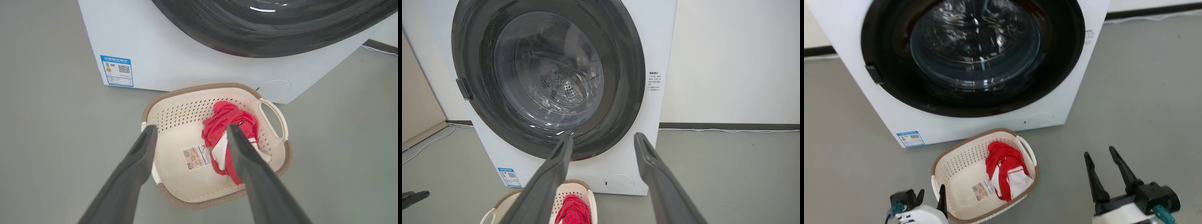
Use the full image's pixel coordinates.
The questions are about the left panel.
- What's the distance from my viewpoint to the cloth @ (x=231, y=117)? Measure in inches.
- about 16.0 inches
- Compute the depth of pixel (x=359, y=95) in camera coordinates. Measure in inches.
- about 30.4 inches
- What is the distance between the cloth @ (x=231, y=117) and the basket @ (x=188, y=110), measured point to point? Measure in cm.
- about 10.7 centimeters
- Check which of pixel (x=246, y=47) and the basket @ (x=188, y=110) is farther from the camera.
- the basket @ (x=188, y=110)
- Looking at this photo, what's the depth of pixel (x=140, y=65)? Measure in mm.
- about 406 millimeters
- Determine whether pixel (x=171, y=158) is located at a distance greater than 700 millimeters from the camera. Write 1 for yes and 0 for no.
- 0
